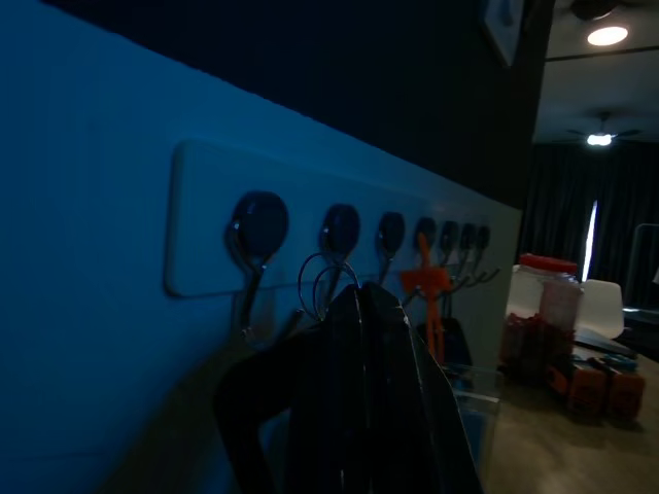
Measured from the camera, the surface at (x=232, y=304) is 11.6 cm away.
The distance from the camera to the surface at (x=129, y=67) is 8.4 cm.
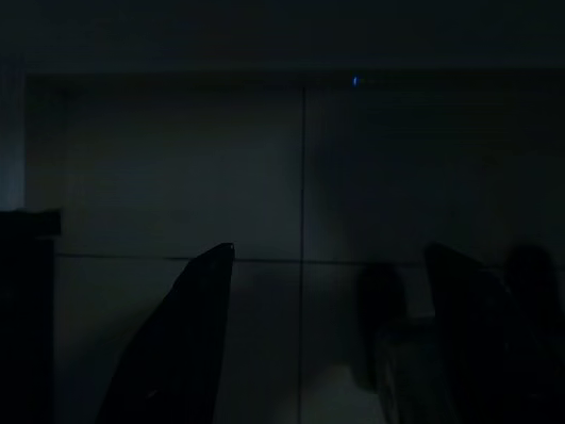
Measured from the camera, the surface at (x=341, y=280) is 64.6 cm away.
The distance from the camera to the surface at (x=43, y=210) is 64.4 cm.
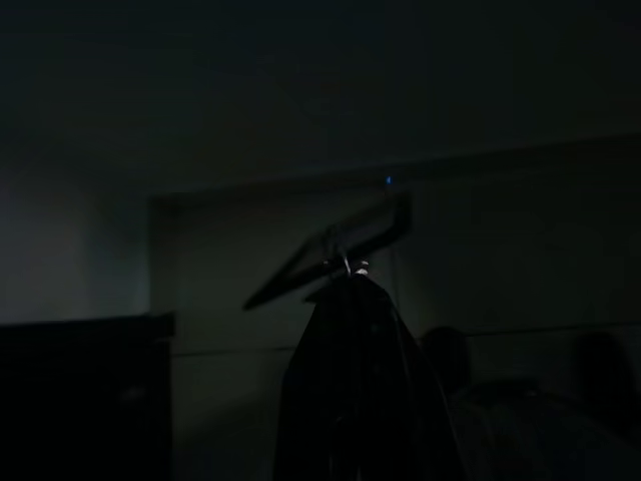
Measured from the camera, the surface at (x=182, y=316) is 73.3 cm away.
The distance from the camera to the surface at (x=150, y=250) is 68.1 cm.
